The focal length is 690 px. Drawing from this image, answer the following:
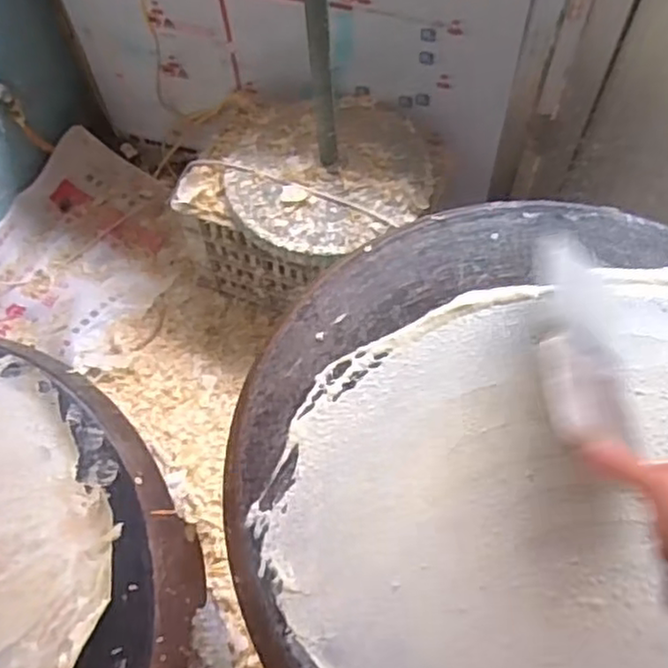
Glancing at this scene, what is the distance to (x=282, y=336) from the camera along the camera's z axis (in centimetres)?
73.1

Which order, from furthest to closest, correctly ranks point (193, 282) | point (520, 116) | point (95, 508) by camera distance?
1. point (193, 282)
2. point (520, 116)
3. point (95, 508)

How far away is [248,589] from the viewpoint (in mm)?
609

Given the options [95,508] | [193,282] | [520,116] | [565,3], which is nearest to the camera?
[95,508]

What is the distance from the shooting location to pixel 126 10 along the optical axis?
61.33 inches

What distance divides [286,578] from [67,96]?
1.608m

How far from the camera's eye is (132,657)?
57.7cm

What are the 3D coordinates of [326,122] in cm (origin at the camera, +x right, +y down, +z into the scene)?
(-1.3, -39.4, 128.8)

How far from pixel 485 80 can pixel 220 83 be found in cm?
64.6

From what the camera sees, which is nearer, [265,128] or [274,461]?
[274,461]

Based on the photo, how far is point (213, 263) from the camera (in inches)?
62.55

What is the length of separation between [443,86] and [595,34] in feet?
1.087

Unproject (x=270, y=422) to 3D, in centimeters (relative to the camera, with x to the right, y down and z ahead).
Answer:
(-6.2, 8.6, 67.8)

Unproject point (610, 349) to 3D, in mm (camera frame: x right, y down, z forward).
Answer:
(276, 15, 696)

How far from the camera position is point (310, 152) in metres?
1.410

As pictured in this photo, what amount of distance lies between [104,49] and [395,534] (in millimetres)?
1505

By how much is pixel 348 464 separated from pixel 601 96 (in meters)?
0.977

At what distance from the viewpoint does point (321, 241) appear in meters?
1.320

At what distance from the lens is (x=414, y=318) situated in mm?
736

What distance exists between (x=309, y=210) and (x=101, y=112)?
86.8 cm

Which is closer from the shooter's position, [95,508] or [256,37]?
[95,508]

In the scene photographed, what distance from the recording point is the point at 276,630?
58.2 cm
